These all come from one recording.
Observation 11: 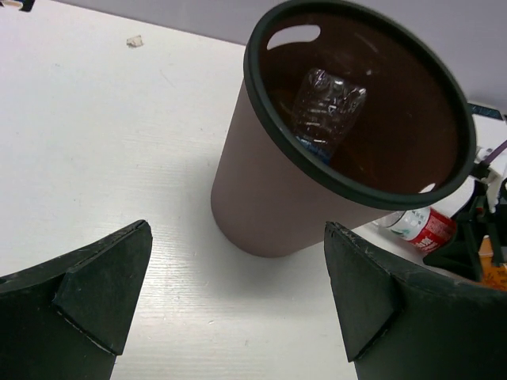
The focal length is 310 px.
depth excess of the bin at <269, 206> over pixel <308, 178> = 7 cm.
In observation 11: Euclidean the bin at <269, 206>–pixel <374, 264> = 18 cm.
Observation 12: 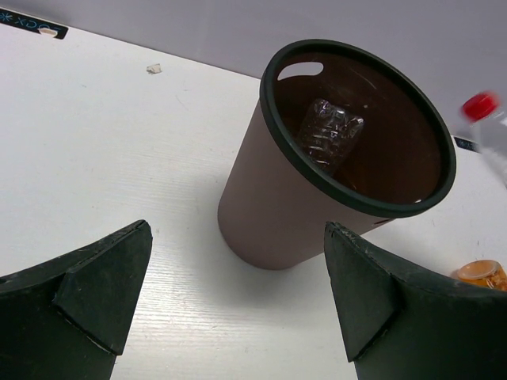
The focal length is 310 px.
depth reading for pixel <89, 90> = 49 cm.
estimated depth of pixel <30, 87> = 46 cm.
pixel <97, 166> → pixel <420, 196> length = 40 cm.
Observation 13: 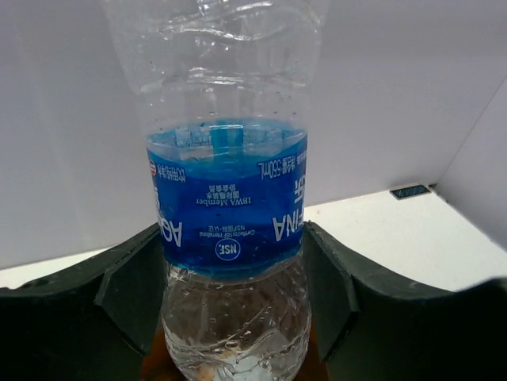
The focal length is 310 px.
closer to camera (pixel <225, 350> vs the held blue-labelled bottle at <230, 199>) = The held blue-labelled bottle at <230, 199>.
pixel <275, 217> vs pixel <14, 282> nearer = Pixel <275, 217>.
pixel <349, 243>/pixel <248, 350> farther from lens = Pixel <349, 243>.
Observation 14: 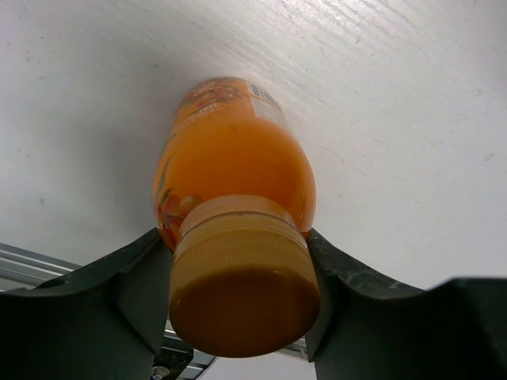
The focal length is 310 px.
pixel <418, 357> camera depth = 5 cm.
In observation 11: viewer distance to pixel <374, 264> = 9 cm.
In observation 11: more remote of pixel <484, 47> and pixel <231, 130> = Pixel <484, 47>.
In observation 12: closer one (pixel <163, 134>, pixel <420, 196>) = Pixel <420, 196>.
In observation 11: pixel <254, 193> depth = 27 cm.
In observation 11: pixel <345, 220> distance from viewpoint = 24 cm.
